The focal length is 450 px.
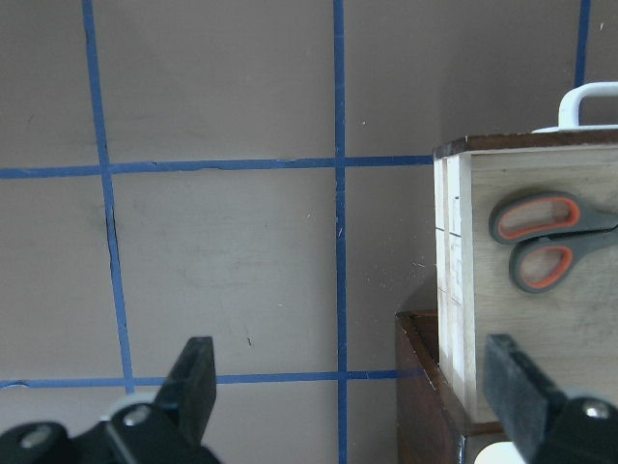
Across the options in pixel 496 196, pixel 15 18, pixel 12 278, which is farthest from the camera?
pixel 12 278

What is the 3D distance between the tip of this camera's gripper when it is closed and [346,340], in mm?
348

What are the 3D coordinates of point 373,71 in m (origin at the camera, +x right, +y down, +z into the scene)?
(0.056, -0.157, 0.444)

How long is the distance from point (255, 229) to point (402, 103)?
0.196 metres

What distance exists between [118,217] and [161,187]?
2.23 inches

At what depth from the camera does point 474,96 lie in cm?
45.0

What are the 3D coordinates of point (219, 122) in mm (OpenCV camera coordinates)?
(-97, -109, 451)

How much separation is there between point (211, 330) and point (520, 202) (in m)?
0.334

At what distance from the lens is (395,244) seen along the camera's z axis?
1.566ft

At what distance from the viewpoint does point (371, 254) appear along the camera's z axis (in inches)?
18.86

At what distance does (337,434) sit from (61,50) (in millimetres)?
497

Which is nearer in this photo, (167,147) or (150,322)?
(167,147)

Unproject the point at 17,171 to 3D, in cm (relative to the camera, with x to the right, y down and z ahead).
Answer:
(-30.4, -6.1, 45.7)

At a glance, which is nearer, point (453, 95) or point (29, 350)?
point (453, 95)

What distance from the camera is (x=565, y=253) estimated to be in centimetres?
35.5

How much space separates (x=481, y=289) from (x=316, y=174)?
19.7cm

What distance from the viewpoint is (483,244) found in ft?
1.170

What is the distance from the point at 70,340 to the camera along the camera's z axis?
0.492 meters

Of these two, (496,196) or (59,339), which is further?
(59,339)

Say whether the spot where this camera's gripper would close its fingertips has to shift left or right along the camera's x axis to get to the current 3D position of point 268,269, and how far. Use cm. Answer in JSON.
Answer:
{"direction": "left", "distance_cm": 6.2}

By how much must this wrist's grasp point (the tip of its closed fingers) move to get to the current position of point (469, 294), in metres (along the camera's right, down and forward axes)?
(0.096, 0.006, 0.157)

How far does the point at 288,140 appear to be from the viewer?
456 mm

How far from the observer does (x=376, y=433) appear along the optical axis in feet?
1.700

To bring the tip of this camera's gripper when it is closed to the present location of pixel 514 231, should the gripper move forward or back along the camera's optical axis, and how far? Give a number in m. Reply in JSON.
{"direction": "forward", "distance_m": 0.196}

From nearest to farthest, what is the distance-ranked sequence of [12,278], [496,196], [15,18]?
[496,196], [15,18], [12,278]

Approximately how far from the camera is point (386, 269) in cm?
48.2

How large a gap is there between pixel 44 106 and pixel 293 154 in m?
0.250
